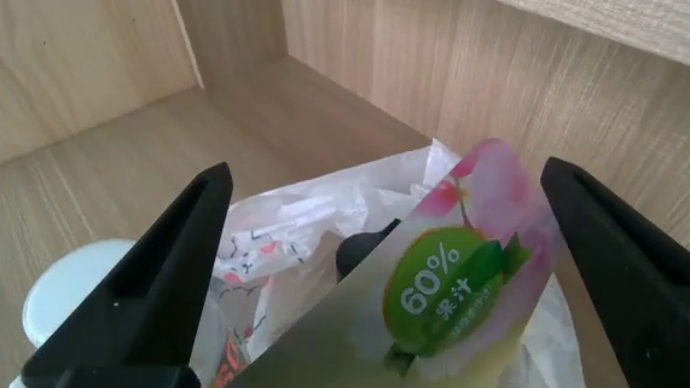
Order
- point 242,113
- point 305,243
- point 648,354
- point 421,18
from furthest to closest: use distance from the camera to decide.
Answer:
point 242,113, point 421,18, point 305,243, point 648,354

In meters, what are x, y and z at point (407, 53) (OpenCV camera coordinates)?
(0.064, -0.144, 0.401)

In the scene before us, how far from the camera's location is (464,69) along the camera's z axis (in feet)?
1.161

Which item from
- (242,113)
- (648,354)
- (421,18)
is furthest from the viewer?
(242,113)

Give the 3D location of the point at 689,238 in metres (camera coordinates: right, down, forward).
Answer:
(0.257, 0.033, 0.283)

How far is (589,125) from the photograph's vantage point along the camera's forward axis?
0.295 metres

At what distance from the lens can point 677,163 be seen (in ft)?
0.862

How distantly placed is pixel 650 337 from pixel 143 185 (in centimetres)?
41.6

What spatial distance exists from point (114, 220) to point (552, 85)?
0.397 metres

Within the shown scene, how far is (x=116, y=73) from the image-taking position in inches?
18.07

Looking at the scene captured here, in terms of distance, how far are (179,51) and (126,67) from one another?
6.5 cm

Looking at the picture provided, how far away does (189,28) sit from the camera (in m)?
0.477

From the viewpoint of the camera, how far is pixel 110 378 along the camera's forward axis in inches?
2.33

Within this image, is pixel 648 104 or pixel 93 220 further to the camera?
pixel 93 220

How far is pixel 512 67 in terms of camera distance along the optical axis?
31.6 centimetres

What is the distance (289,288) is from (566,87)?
0.854 feet

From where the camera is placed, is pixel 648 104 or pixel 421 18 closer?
pixel 648 104

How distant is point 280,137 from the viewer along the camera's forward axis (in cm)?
44.5

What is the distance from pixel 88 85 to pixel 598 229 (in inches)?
20.34

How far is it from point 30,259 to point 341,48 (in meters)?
0.384

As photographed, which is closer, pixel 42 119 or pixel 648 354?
pixel 648 354

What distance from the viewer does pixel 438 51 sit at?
368 mm

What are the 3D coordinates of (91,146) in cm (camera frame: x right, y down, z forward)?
(-28.3, -5.3, 43.9)
